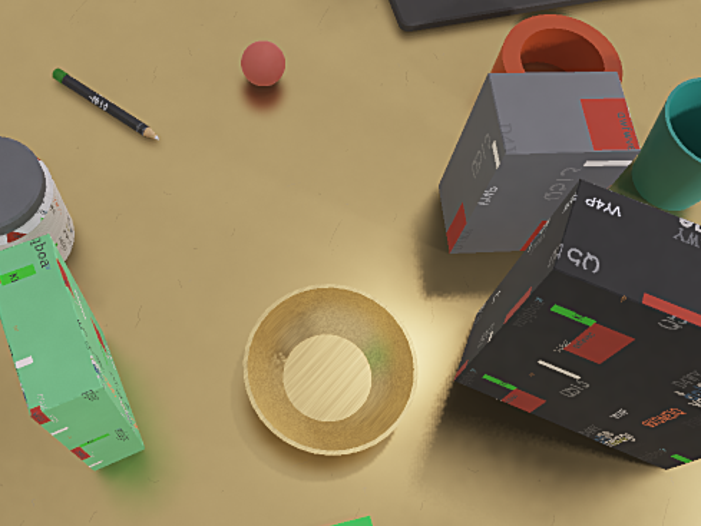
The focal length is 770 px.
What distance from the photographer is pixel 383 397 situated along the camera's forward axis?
0.57 metres

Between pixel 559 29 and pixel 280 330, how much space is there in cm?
37.6

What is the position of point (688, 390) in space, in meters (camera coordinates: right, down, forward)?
(0.199, 0.075, 0.461)

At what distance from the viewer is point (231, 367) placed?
58.3 cm

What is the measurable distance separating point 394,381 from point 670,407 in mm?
187

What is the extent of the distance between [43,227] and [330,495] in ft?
0.92

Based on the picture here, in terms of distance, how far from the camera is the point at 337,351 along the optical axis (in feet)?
1.95

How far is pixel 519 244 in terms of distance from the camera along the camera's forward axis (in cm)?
63.8

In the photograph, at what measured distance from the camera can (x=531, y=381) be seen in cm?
54.2

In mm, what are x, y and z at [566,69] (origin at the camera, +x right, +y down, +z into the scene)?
(207, -185, 734)

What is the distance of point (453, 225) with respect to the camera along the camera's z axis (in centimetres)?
62.7

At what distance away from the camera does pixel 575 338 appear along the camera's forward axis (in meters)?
0.46

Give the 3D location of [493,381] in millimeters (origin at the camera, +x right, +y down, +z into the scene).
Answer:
(105, 87, 569)

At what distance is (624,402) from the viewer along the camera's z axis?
0.51 metres

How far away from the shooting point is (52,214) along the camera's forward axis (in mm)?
543
